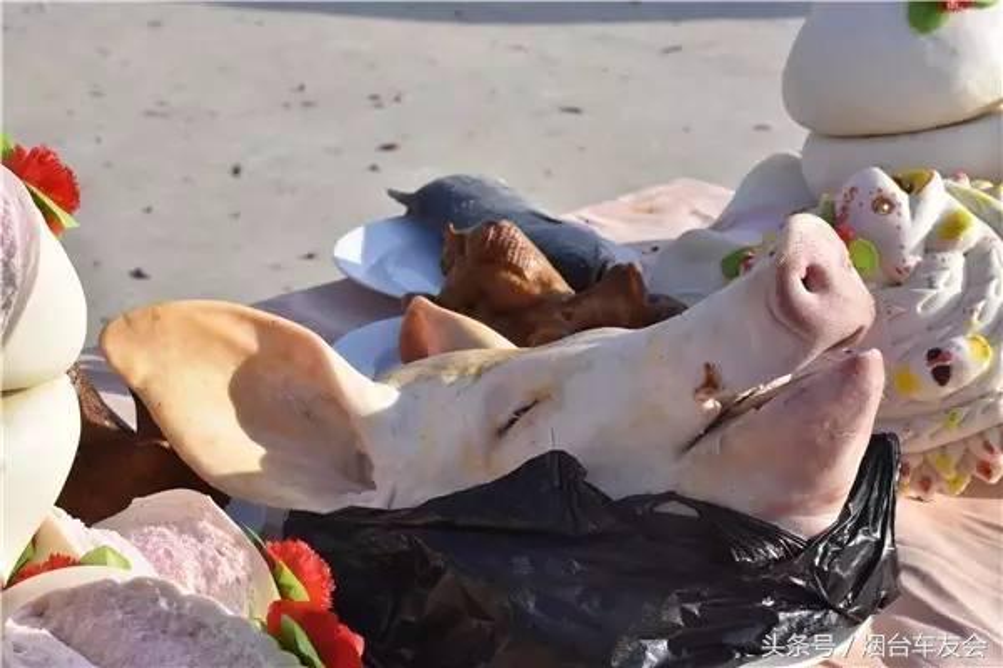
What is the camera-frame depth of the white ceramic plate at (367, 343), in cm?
189.4
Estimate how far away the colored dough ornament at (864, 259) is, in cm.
166.4
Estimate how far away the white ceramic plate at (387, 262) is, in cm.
220.5
